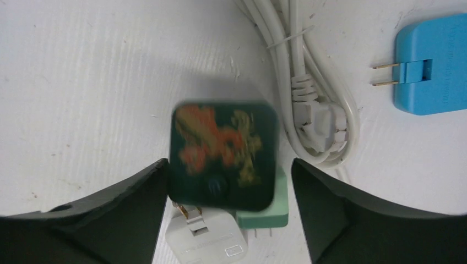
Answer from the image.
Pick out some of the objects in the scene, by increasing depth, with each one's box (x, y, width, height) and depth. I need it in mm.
1. white power cable: [236, 0, 124, 169]; 154 mm
2. blue plug adapter: [373, 14, 94, 101]; 161 mm
3. green plug adapter: [236, 167, 53, 62]; 182 mm
4. white plug adapter: [165, 208, 83, 56]; 202 mm

